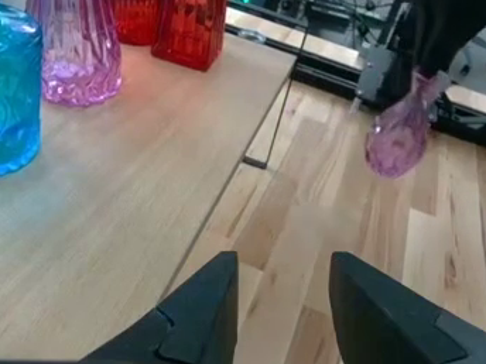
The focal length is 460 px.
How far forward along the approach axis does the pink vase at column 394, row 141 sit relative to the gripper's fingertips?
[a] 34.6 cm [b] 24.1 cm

a

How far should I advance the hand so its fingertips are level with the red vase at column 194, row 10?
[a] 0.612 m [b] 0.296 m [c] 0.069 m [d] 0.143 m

b

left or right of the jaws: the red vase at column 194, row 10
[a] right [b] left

b

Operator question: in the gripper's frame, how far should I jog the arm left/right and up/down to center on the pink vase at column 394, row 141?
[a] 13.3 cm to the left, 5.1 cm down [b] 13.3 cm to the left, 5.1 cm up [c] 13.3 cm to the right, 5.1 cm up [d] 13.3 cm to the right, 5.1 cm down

d

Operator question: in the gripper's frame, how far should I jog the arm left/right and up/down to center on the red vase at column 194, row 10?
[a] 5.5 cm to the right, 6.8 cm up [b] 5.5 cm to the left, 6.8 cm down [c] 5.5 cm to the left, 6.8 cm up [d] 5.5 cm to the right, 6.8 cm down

c

